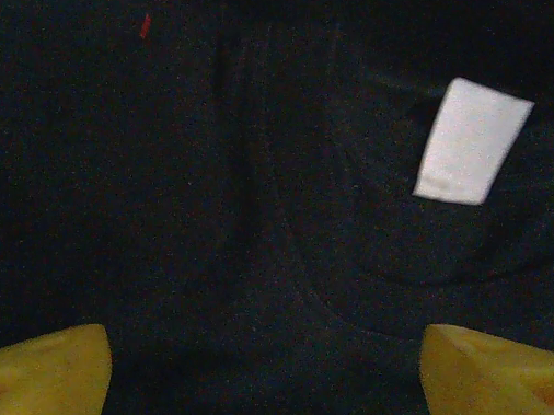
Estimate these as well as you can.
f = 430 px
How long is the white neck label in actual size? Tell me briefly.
Taking its longest dimension, the white neck label measures about 4.7 centimeters.

